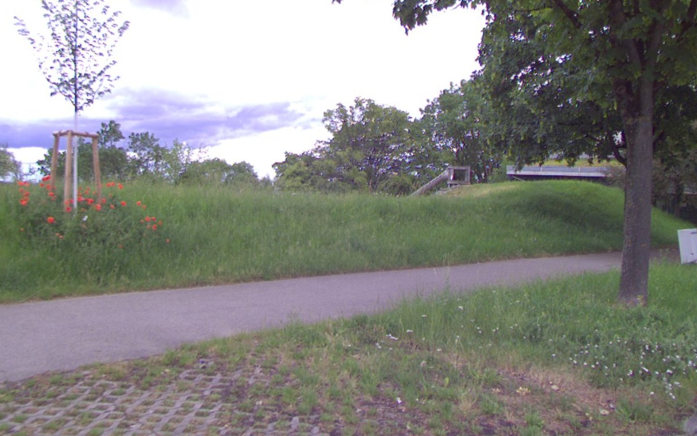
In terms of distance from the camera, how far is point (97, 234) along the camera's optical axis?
879 centimetres

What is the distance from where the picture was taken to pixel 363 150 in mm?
67751

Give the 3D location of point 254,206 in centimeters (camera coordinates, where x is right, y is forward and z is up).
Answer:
(-199, 1278, 23)

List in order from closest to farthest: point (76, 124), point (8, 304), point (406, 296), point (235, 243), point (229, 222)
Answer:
point (8, 304)
point (406, 296)
point (76, 124)
point (235, 243)
point (229, 222)

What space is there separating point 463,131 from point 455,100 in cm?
378

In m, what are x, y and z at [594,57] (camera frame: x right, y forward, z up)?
(3.18, 8.17, 2.02)

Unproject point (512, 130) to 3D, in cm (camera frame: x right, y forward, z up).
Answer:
(489, 1876, 254)

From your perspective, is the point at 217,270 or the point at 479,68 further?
the point at 479,68

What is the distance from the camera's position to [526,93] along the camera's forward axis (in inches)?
693

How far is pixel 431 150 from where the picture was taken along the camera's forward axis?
69607 millimetres

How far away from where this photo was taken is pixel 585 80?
8.22 metres

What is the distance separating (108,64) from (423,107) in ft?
235

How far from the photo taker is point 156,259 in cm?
903

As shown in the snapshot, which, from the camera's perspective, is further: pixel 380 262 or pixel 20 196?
pixel 380 262

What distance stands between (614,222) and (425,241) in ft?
40.3

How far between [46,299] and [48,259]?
1088 millimetres

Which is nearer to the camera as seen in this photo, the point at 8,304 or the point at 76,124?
the point at 8,304

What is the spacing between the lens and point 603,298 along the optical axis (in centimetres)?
844

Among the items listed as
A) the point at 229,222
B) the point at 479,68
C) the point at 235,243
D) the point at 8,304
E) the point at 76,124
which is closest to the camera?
the point at 8,304

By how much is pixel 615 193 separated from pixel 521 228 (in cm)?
1229

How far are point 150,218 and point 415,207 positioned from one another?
7990 mm

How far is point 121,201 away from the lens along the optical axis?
10.1 meters

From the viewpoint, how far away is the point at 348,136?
6780 cm
